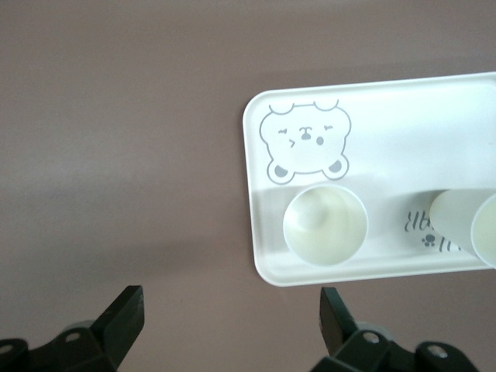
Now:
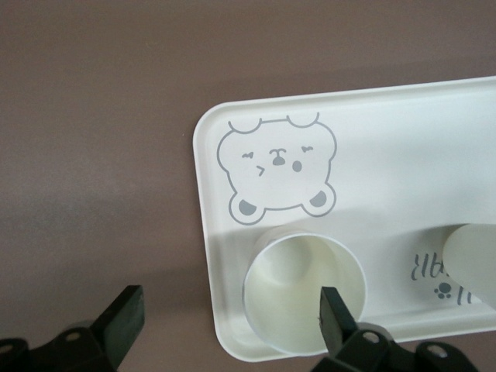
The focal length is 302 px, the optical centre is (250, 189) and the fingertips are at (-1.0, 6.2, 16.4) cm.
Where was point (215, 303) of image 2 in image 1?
[255, 242]
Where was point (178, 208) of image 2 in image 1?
[229, 171]
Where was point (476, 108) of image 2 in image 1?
[464, 98]
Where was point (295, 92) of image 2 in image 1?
[321, 83]
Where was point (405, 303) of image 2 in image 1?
[398, 248]
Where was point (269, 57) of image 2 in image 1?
[301, 55]
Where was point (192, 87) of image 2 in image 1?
[242, 78]
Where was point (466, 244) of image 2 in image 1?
[446, 203]
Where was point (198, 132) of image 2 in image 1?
[246, 113]
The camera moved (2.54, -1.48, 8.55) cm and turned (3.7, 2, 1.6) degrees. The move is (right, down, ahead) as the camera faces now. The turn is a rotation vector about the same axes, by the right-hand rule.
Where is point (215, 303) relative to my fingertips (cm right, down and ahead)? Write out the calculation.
Match in image 1: (255, 242)
Lens distortion: small
Corrected for the turn = (255, 242) rotated by (-3.7, -2, -1.6) degrees = (246, 262)
Parallax in y = 262 - 303 = -41 px
Pixels from centre = 262 - 189 = 73 px
Depth = (focal length * move down - pixels from centre * move ahead) / parallax = (302 * (-1.48) - 73 * 8.55) / (-41) = (-446.96 - 624.15) / (-41) = -1071.11 / (-41) = 26.1 cm
Right of the camera = (x - centre x) * depth / focal length = (215 - 250) * 26.1 / 302 = -3.0 cm
Down from the camera = (y - centre y) * depth / focal length = (303 - 189) * 26.1 / 302 = 9.9 cm
Offset = (right, down, depth) - fingertips = (-3.0, 9.9, 26.1) - (-1.0, 6.2, 16.4) = (-2.0, 3.7, 9.7) cm
Between the fingers? no
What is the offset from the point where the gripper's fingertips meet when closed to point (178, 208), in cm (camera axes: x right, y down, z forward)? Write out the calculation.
Match in image 1: (229, 171)
Lens distortion: small
Corrected for the turn = (229, 171) rotated by (-3.7, -2, -1.6) degrees = (218, 191)
Parallax in x = 218 - 178 = 40 px
Pixels from centre = 218 - 250 = -32 px
Depth = (focal length * move right - pixels from centre * move ahead) / parallax = (302 * 2.54 - (-32) * 8.55) / 40 = (767.08 - (-273.6)) / 40 = 1040.68 / 40 = 26.0 cm
Right of the camera = (x - centre x) * depth / focal length = (178 - 250) * 26.0 / 302 = -6.2 cm
Down from the camera = (y - centre y) * depth / focal length = (208 - 189) * 26.0 / 302 = 1.6 cm
Offset = (right, down, depth) - fingertips = (-6.2, 1.6, 26.0) - (-1.0, 6.2, 16.4) = (-5.2, -4.6, 9.6) cm
Between the fingers? no
